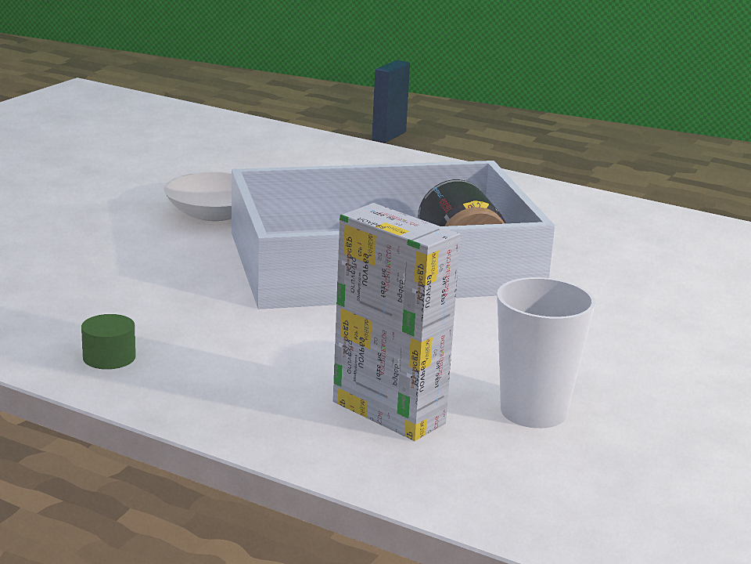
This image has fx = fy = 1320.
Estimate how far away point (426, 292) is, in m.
1.018
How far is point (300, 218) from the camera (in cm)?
146.5
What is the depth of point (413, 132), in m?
4.125
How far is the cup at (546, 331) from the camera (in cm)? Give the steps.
True span ≈ 12.6 cm
Edges: (546, 278), (546, 427)
Apparent span = 427 - 278 = 149 px
Distance from the camera = focal length * true span / apparent span = 1320 * 12.6 / 149 = 111.6 cm
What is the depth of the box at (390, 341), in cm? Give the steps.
True span ≈ 17.8 cm
Edges: (384, 426), (401, 212)
Apparent span = sqrt((401 - 384)^2 + (426 - 212)^2) = 215 px
Distance from the camera = focal length * true span / apparent span = 1320 * 17.8 / 215 = 109.3 cm
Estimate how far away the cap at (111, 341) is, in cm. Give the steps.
True span ≈ 4.5 cm
Edges: (82, 342), (135, 341)
Apparent span = sqrt((135 - 82)^2 + (342 - 341)^2) = 53 px
Distance from the camera = focal length * true span / apparent span = 1320 * 4.5 / 53 = 112.1 cm
